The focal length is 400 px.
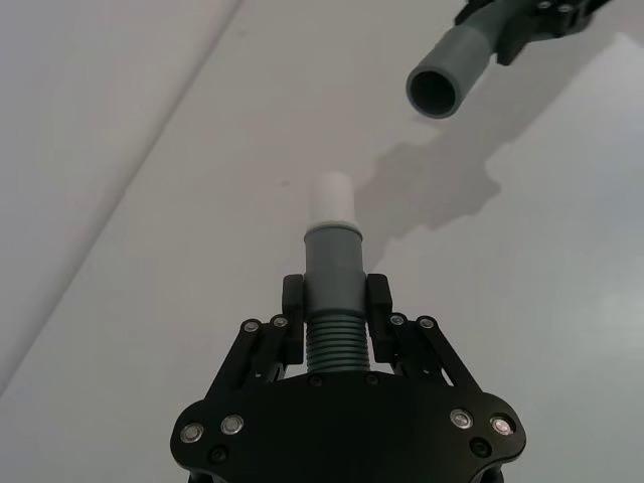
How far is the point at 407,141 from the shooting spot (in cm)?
30.8

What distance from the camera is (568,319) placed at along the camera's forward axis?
20.9 cm

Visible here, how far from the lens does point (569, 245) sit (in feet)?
0.773

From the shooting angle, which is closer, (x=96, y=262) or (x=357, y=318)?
(x=357, y=318)

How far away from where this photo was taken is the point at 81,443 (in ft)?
0.638

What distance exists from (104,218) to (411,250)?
23.1 centimetres

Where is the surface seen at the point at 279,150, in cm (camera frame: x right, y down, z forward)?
(-3.4, -7.5, 32.0)

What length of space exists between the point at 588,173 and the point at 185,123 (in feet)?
1.056

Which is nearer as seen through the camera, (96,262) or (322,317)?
(322,317)

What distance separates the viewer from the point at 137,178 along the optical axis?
318 millimetres

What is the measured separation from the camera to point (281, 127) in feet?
1.109

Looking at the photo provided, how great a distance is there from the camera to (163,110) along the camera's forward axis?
1.247ft

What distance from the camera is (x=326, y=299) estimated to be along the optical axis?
5.60 inches

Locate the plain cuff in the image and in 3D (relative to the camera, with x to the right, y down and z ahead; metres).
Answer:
(443, 83), at (0.060, -0.078, 0.192)

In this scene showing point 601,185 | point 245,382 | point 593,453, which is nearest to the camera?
point 245,382

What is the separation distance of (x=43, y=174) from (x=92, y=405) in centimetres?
18.3

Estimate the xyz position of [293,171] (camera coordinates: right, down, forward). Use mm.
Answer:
(-21, -55, 304)

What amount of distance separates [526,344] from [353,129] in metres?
0.206
